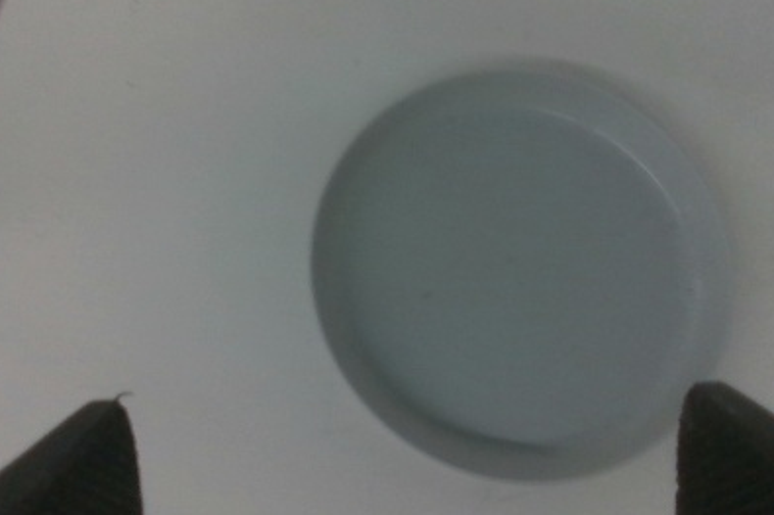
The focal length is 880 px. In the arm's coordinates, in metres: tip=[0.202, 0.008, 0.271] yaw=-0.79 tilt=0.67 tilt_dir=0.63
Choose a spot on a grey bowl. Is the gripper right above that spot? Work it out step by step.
Grey bowl: pixel (522, 269)
Going straight down, the gripper lands at: (335, 473)
Error right in the picture ≈ 0.084 m
Error up in the picture ≈ 0.084 m
Picture right, in the arm's axes = (cos(yaw), sin(yaw)) = (cos(-0.79), sin(-0.79)) = (0.704, -0.710)
Picture up, in the arm's axes = (-sin(yaw), cos(yaw)) = (0.710, 0.704)
Move = error right · picture right + error up · picture up = 0.084 · (0.704, -0.710) + 0.084 · (0.710, 0.704) = (0.119, -0.001) m
New position = tip + move = (0.202, 0.008) + (0.119, -0.001) = (0.321, 0.007) m
Distance to move = √(0.119² + (-0.001)²) = 0.119 m
Lined up (within 0.02 m)? 0.119 ≥ 0.02, so no
